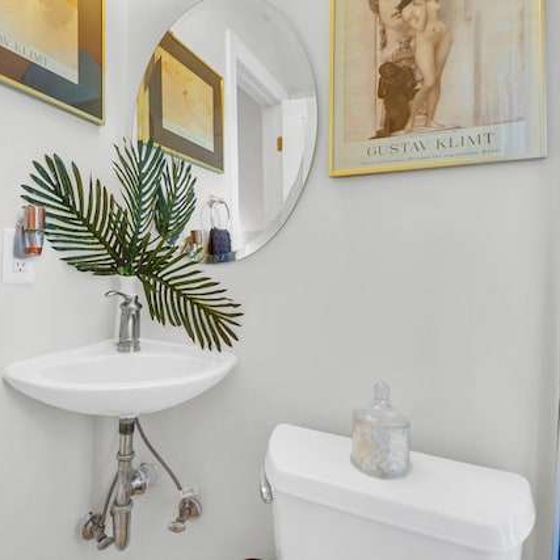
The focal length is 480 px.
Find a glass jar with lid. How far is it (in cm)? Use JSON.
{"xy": [380, 437], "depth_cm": 80.3}
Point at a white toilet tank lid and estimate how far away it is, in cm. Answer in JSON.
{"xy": [407, 497], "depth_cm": 74.1}
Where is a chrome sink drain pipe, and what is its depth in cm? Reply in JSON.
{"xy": [131, 488], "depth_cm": 110.2}
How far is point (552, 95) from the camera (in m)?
0.843
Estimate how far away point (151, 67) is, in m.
1.230
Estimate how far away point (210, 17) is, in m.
1.159
